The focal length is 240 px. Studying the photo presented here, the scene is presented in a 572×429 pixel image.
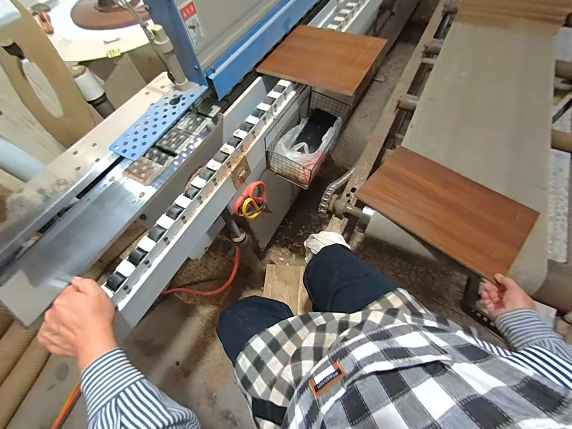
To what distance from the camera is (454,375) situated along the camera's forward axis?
0.772 feet

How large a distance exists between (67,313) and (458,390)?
0.486 metres

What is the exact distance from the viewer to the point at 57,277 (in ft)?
2.316

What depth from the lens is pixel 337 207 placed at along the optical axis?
2.432ft

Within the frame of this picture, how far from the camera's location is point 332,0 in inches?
35.92

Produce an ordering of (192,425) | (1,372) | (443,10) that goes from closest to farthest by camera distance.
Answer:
(192,425), (1,372), (443,10)

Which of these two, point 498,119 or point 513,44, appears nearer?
point 498,119

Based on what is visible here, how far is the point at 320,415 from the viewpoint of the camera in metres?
0.240

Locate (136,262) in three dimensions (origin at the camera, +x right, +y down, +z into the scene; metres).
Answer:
(-0.260, 0.083, 0.425)

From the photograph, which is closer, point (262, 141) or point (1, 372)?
point (262, 141)

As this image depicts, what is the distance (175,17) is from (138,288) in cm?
48.6

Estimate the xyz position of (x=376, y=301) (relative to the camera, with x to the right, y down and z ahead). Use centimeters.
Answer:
(20.2, 19.4, 54.5)

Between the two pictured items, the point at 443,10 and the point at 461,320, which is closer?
the point at 461,320

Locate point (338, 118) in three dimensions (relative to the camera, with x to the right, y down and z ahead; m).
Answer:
(0.155, -0.285, 0.721)

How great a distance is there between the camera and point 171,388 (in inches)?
43.12

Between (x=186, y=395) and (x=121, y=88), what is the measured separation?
6.766 feet

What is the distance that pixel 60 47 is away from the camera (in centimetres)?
84.6

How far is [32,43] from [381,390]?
1237mm

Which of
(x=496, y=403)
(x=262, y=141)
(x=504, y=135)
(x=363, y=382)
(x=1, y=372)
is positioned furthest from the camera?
(x=1, y=372)

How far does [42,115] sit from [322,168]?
139.2cm

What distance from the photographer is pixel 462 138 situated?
2.645 ft

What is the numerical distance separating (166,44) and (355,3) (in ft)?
2.297

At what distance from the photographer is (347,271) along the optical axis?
23.53 inches
